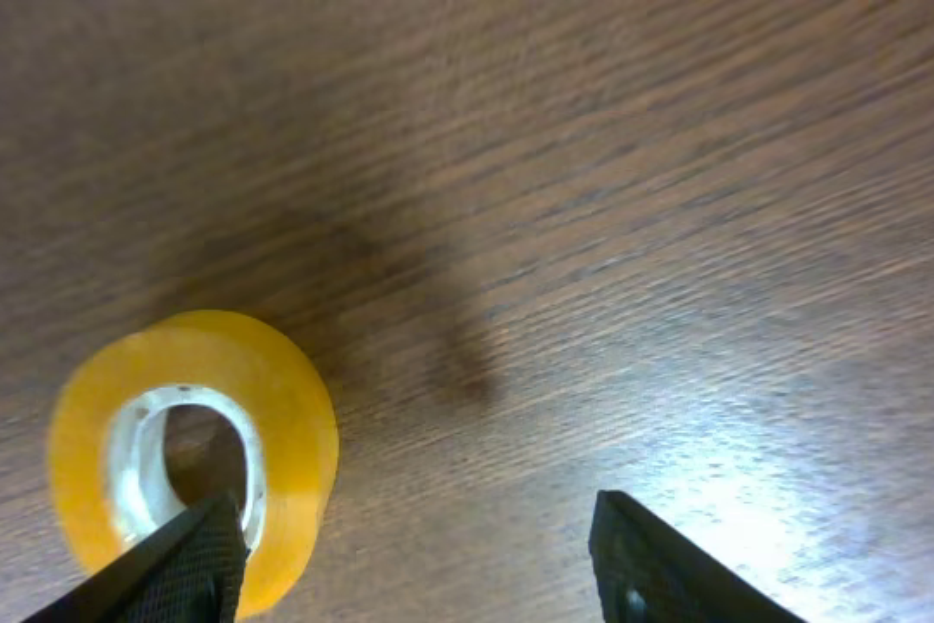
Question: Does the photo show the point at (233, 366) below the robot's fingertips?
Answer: No.

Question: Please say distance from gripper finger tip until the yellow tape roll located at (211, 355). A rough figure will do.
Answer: 5cm, roughly.

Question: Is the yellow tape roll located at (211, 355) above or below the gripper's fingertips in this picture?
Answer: In the picture, the yellow tape roll located at (211, 355) is above the gripper's fingertips.

